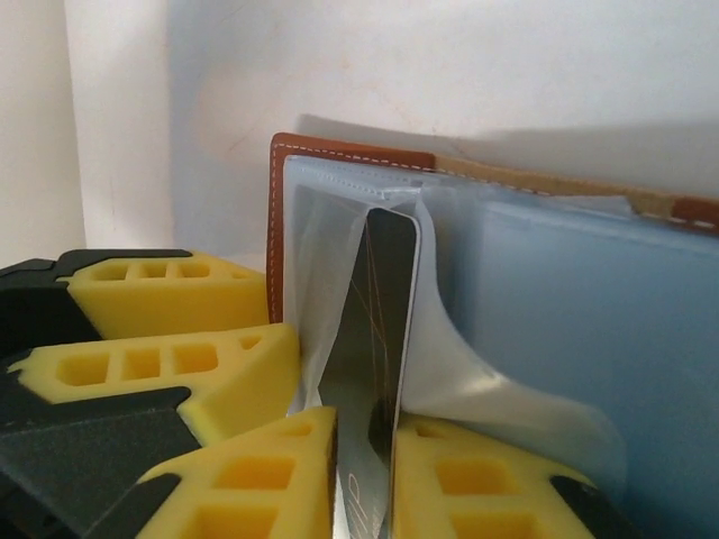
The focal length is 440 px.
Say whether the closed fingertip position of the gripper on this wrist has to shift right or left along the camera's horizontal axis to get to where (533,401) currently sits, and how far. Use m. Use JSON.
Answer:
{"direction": "right", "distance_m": 0.026}

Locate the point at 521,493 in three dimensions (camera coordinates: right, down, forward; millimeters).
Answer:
(23, 31, 60)

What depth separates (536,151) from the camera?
0.073 m

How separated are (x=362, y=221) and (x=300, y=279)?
3.5 centimetres

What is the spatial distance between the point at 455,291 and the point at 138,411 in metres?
0.065

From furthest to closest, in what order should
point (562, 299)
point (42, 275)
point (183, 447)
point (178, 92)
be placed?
point (178, 92) > point (42, 275) > point (183, 447) > point (562, 299)

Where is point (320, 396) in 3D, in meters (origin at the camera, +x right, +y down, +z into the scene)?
(-0.009, 0.033, 0.114)

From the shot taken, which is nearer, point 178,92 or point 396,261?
point 396,261

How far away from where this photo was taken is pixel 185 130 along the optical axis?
0.691 ft

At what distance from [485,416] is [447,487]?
0.013 m

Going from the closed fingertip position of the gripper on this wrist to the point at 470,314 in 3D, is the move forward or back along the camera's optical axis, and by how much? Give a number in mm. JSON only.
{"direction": "back", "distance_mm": 18}

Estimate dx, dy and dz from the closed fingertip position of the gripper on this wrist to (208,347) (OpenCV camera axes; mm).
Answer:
(-38, -14, 14)

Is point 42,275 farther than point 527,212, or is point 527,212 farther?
point 42,275

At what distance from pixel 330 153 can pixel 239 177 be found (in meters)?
0.064

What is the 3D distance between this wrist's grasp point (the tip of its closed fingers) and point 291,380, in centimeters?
3.2

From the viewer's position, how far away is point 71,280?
0.127 m

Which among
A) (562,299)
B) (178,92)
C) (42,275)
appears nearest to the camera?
(562,299)

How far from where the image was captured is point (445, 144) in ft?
0.289

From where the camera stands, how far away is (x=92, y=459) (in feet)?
0.279

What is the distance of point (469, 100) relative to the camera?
0.083 m

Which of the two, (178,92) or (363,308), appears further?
(178,92)

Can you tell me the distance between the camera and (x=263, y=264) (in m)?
0.159

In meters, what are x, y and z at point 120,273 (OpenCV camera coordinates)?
(-0.075, 0.001, 0.140)

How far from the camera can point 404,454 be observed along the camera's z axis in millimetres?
71

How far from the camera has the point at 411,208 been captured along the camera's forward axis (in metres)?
0.076

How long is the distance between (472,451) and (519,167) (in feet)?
0.159

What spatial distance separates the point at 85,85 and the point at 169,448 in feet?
1.573
